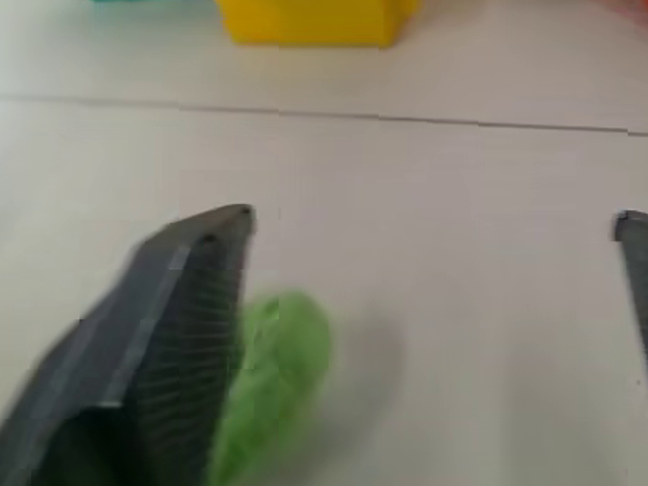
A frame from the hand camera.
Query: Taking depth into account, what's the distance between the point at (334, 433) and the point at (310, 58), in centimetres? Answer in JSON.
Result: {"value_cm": 22.5}
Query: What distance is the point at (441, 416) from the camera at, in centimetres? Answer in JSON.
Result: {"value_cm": 16.3}
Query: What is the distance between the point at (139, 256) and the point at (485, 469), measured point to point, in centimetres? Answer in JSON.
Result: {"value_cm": 10.9}
